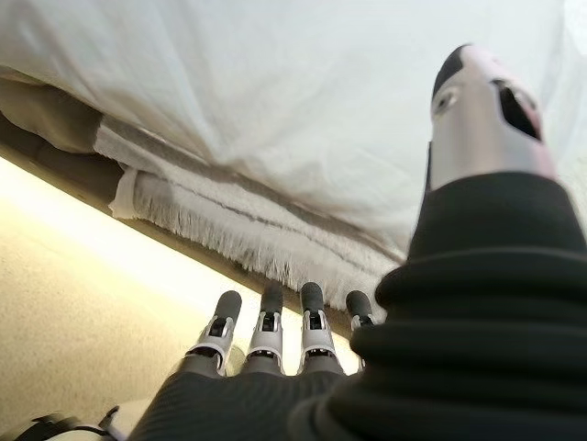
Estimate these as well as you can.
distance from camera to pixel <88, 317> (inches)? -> 16 inches
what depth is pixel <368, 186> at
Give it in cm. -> 21 centimetres
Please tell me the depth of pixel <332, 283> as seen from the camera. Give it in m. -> 0.26 metres
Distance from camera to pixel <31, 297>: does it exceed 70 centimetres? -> no
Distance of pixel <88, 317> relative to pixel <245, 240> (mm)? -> 323 millimetres
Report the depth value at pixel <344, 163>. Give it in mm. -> 207 millimetres
